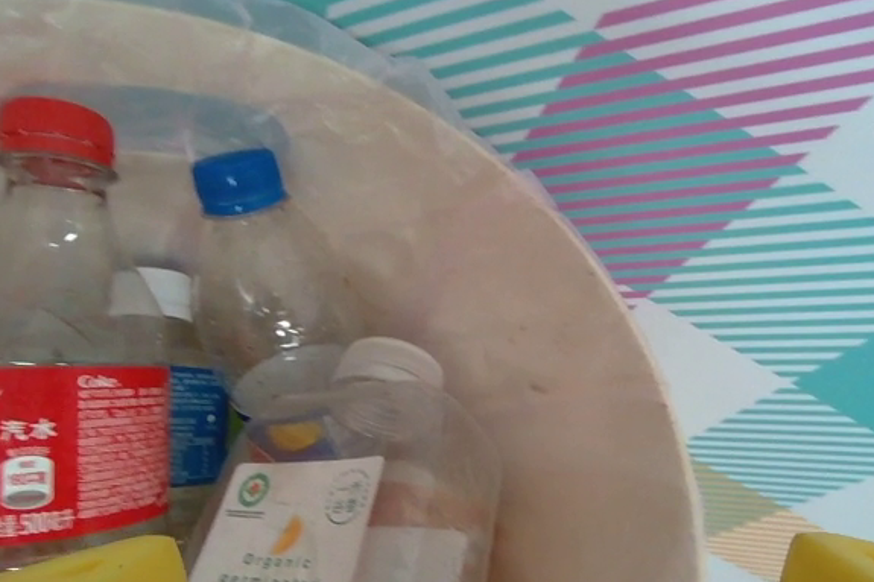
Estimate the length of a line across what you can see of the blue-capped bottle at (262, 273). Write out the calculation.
True size ≈ 5.9 cm
Edges: (195, 305), (326, 244)
Apparent size = √((326 - 195)² + (305 - 244)²) = 145 px
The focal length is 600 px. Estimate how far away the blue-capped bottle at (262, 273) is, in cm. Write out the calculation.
Depth = focal length × true size / apparent size = 600 × 5.9 / 145 = 24.4 cm
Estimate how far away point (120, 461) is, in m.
0.166
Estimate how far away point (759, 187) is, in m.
0.224
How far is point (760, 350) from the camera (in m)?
0.284
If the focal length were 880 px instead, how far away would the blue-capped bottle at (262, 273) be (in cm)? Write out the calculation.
Depth = focal length × true size / apparent size = 880 × 5.9 / 145 = 35.8 cm
